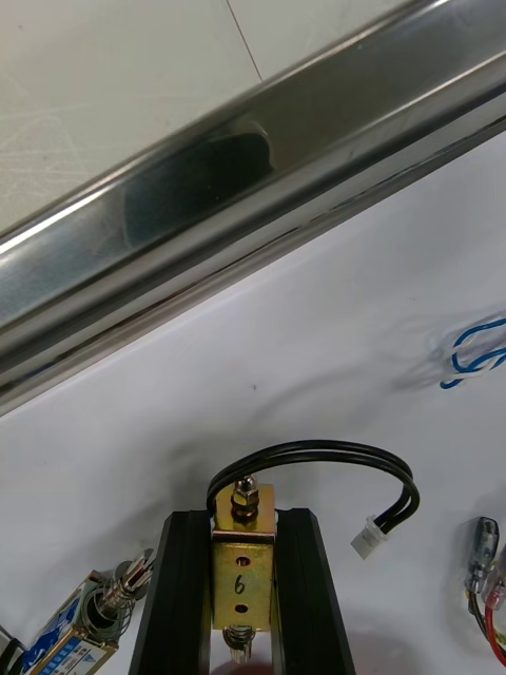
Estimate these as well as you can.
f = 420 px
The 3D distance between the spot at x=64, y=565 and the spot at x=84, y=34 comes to 13 centimetres.
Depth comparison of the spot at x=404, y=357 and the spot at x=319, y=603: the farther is the spot at x=404, y=357.
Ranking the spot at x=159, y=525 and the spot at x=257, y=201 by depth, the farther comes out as the spot at x=159, y=525.
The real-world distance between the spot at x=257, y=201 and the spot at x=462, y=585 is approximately 14 centimetres.
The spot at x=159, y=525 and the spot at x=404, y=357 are 8 centimetres apart.
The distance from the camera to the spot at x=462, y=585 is 13 centimetres.
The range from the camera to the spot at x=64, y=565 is 11 centimetres.
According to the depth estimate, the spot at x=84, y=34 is 8 centimetres from the camera.
